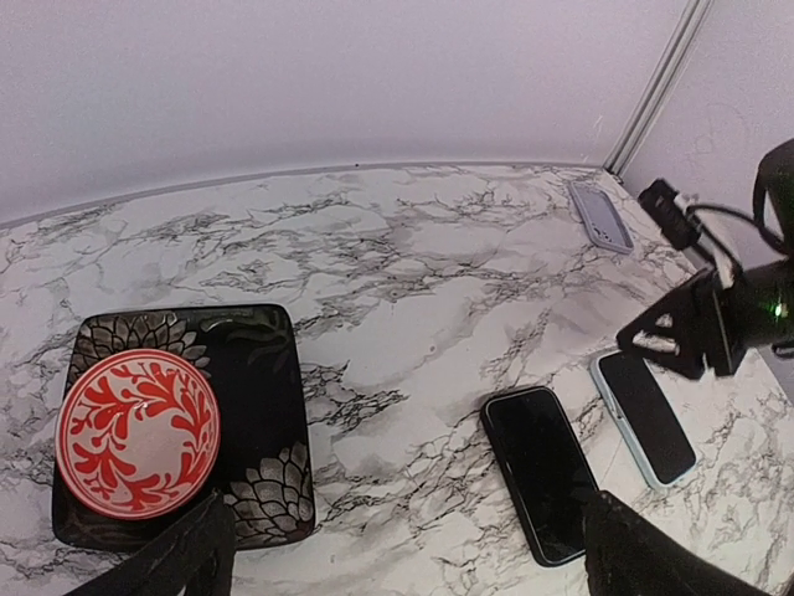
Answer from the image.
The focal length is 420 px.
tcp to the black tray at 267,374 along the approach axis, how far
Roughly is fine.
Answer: 20 cm
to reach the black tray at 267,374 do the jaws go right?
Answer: No
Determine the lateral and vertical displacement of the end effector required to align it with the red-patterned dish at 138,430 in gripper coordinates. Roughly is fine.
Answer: Left by 19 cm; down by 10 cm
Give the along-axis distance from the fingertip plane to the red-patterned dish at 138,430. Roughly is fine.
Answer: 13 cm
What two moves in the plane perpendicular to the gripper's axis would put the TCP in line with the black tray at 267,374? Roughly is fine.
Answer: Left by 11 cm; down by 9 cm
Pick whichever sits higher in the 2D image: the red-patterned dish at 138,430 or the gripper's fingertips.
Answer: The red-patterned dish at 138,430
